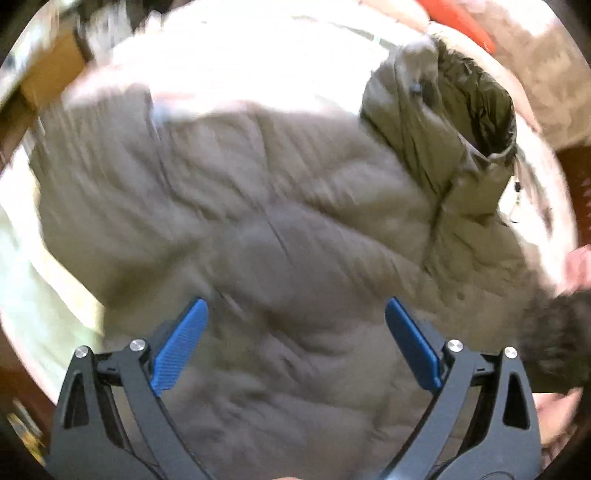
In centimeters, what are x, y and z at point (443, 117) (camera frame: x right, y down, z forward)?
(16.5, -13.3, 18.9)

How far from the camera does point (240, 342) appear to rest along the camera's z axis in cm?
15.4

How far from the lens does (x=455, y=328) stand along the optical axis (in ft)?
0.652

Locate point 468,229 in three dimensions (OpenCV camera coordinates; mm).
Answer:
(216, -7, 224)

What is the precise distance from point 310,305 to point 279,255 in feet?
0.152

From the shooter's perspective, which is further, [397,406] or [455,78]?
[455,78]

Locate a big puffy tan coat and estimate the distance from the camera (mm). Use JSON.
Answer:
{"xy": [259, 222], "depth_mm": 173}

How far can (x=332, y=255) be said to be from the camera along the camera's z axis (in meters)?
0.183

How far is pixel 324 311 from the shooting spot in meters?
0.174

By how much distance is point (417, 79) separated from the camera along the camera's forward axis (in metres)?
0.191

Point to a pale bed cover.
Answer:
(22, 318)

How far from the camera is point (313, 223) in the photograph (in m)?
0.184

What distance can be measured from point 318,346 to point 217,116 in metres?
0.226

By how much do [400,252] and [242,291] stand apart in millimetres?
148

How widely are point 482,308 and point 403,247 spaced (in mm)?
165

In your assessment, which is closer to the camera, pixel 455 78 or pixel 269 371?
pixel 269 371

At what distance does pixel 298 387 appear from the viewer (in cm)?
15.2

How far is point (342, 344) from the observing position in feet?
0.563
